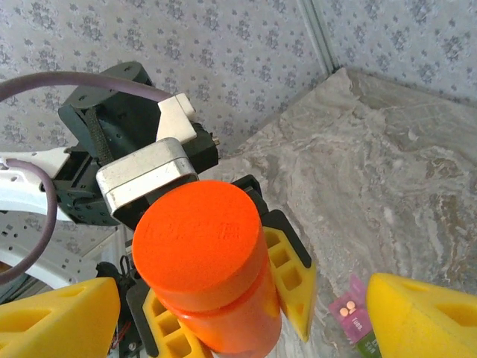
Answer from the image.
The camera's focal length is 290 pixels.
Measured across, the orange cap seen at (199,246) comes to 4.6 cm.
